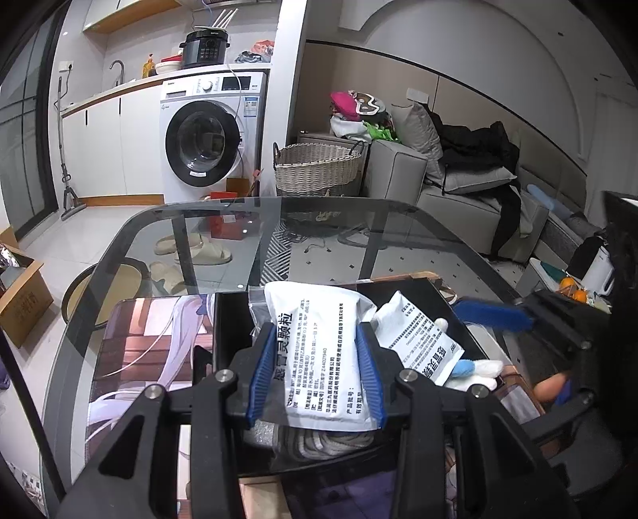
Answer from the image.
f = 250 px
What distance separates the grey sofa at 458,211 from the camera, in centimetres? No need to be exact. Write numbers in words.
One hundred seventeen centimetres.
I want the one farther from the camera, the printed mat at 151,351 or the folded grey knit cloth at 319,443.
The printed mat.
Say the depth of the small plush toy at 476,369. Measure in centimetres. No need to be exact. Write numbers in words.
Thirteen centimetres.
Tell me the distance from the camera to the black tray at 231,319. Measure in centimetres. No need to be exact. Write numbers in words.
Fifteen centimetres.
How far does the washing machine at 211,135 lie from the point of view of this shot, in centimetres? No need to be exact. Write numbers in words.
One hundred twelve centimetres.
I'm trying to figure out if the wicker basket at 314,168 or the white sachet at 319,351 is closer to the camera. Which?
The white sachet.
